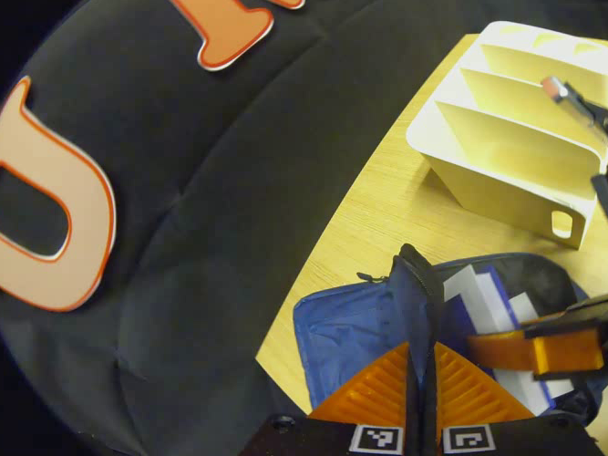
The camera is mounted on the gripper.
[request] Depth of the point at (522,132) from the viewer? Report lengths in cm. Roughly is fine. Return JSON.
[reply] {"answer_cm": 27}
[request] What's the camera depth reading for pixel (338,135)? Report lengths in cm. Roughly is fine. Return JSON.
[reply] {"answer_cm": 54}
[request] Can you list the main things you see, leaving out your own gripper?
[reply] Cream compartmented holder, blue zip pouch, white-and-blue items, black material with orange letters, wooden tabletop
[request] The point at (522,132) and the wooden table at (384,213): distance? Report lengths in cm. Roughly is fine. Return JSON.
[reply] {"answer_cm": 31}
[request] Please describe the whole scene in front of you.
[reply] I'm looking down at a light wooden tabletop with a cream holder divided into compartments and an open blue pouch with white and blue items in it. Black material with large orange letter shapes fills much of the left side of the view. Orange and black gripper parts are visible near the bottom and right edges.
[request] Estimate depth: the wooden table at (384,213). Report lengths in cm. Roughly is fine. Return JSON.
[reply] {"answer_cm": 54}
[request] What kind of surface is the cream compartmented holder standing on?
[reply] A light wooden tabletop
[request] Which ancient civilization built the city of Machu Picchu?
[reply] Machu Picchu was built by the Inca in the fifteenth century.
